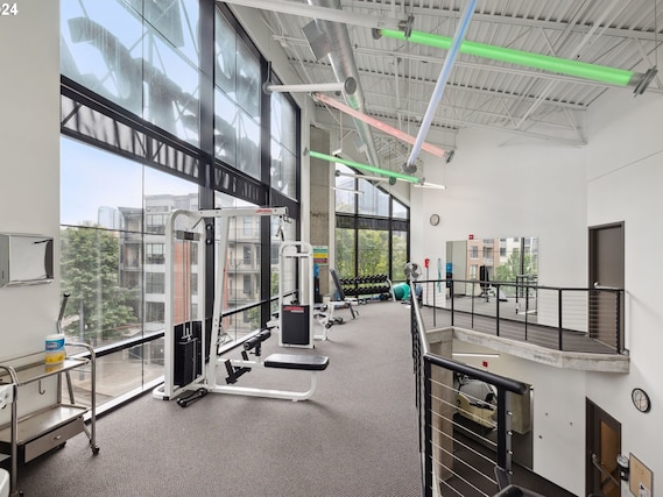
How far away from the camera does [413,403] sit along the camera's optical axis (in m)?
3.44

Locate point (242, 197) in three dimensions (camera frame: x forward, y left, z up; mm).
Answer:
(6104, 1702, 987)

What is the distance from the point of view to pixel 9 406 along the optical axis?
2275 millimetres

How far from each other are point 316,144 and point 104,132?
7.75m

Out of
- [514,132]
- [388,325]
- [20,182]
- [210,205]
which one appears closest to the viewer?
[20,182]

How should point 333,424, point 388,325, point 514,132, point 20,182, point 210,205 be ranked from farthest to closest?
point 388,325
point 514,132
point 210,205
point 333,424
point 20,182

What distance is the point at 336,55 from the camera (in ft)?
13.1

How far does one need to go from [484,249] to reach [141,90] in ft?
26.4

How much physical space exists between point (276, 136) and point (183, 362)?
6.05m

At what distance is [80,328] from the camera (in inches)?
123

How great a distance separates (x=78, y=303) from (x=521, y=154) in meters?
8.64

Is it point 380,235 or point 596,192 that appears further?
point 380,235

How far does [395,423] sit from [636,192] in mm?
4922

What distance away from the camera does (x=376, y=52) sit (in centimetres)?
536

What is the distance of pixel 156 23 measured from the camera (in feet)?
13.4

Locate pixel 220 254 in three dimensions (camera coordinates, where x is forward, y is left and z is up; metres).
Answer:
(3.91, 1.36, -0.07)

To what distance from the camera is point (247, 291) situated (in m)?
6.50

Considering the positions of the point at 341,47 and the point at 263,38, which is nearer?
the point at 341,47

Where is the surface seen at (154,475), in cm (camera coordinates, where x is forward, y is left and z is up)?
(231, 129, -165)

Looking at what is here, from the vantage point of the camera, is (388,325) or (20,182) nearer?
(20,182)

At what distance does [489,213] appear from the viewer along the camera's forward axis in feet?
26.7

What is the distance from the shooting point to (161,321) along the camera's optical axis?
419cm

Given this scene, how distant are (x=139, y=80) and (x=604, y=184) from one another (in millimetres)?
7327
